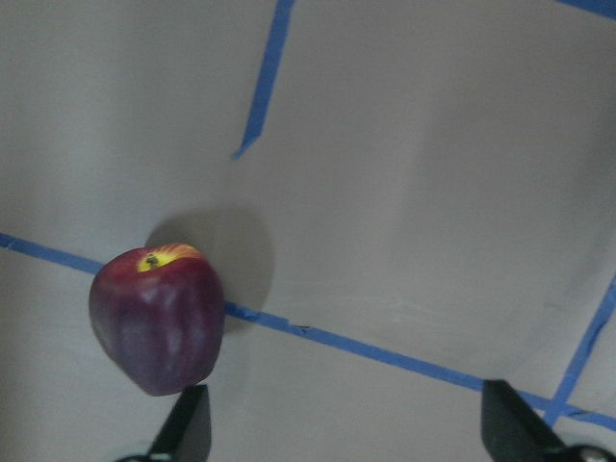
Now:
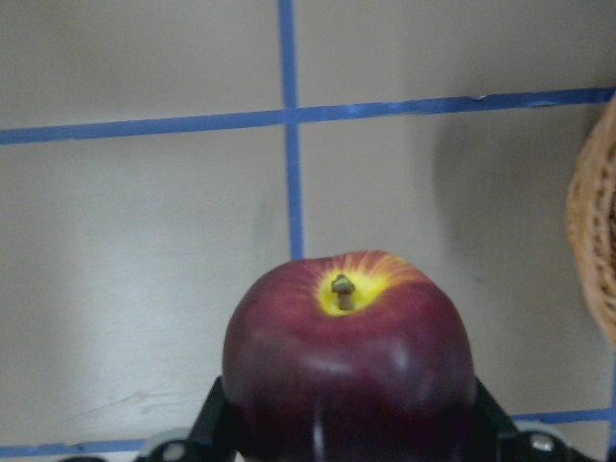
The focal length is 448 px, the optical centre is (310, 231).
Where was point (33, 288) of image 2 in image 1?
[339, 137]
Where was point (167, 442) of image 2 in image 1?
on the gripper
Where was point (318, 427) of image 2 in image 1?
moved
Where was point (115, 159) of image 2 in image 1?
[517, 20]
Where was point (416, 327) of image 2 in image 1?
moved
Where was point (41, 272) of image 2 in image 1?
[358, 123]
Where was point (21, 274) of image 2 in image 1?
[333, 116]
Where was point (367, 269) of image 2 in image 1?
moved
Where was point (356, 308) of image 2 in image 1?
moved
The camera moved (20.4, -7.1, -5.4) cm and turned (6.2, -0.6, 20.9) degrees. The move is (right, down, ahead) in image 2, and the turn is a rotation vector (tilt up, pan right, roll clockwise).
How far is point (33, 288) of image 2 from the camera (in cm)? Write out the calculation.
In image 1: (339, 137)
Lens distortion: small
Corrected for the turn = (339, 137) rotated by (-6.2, 0.6, -20.9) degrees = (317, 181)
Shift in x = 317 - 33 = 284 px
Pixels from centre = 317 - 310 = 7 px
Depth = (focal length * move right - pixels from centre * move ahead) / shift = (448 * 20.4 - 7 * (-5.4)) / 284 = (9139.2 - (-37.8)) / 284 = 9177 / 284 = 32.3 cm
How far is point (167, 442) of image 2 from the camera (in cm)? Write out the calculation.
In image 1: it moves with the camera, so can't triangulate
Depth ≈ 10.8 cm
